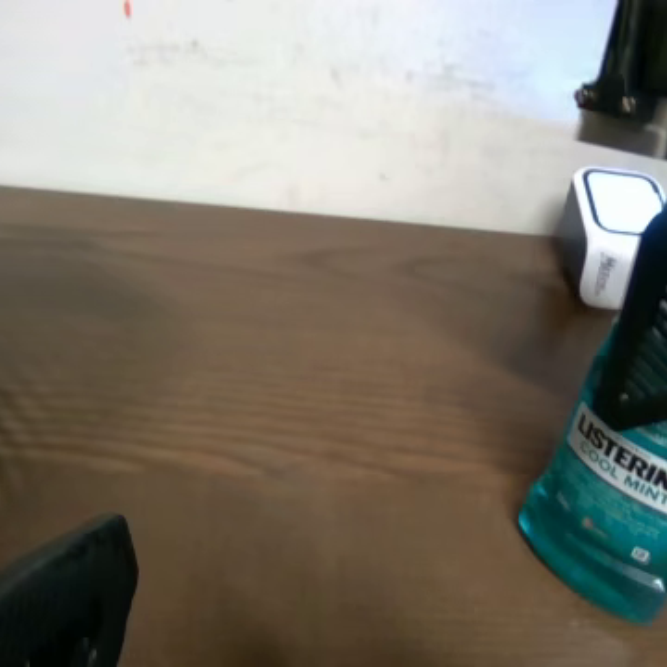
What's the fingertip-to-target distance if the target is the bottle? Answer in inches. 6.8 inches
